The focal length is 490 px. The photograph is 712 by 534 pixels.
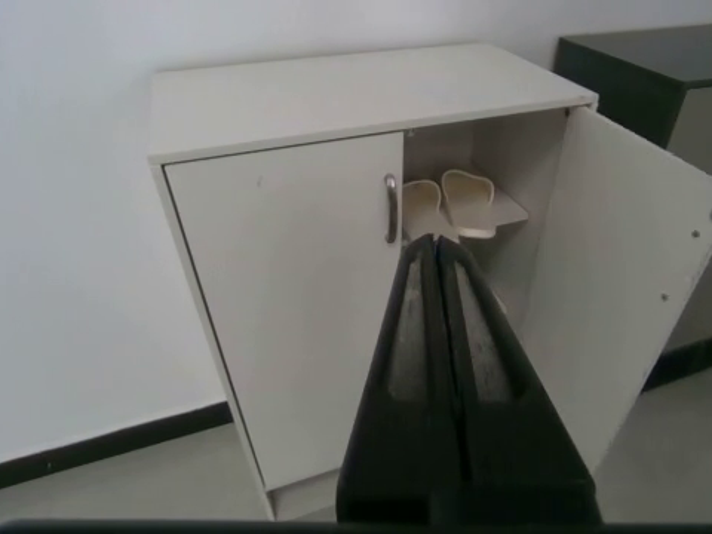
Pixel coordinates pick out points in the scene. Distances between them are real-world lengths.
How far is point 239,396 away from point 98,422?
1.770 ft

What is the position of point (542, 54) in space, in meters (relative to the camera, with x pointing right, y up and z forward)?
(0.337, 0.385, 0.853)

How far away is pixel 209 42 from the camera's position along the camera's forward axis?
2.313 ft

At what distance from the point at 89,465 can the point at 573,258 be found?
3.556 feet

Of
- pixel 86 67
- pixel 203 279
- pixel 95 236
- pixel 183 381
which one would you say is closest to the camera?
pixel 203 279

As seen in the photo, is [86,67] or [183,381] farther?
[183,381]

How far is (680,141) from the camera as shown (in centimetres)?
67.4

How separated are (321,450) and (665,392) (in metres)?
0.975

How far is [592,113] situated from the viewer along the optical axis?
0.591 m

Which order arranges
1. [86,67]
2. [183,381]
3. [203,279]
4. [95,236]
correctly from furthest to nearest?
[183,381] > [95,236] > [86,67] > [203,279]

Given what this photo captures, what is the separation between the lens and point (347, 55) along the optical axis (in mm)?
748

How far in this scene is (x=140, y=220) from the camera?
0.826m

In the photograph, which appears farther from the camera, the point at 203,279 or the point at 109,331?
the point at 109,331

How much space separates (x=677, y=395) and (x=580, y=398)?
0.701 metres

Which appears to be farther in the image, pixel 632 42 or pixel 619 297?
pixel 632 42

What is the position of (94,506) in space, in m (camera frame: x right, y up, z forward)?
(-0.537, -0.495, 1.033)

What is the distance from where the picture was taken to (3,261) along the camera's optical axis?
803mm

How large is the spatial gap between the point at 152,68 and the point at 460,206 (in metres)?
0.490

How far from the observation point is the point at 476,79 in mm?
639

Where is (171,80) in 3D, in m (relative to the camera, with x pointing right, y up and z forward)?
(-0.244, 0.248, 0.669)

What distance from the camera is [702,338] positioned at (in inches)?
44.77

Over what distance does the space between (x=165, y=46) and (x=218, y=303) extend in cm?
37.8

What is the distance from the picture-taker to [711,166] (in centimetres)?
73.8
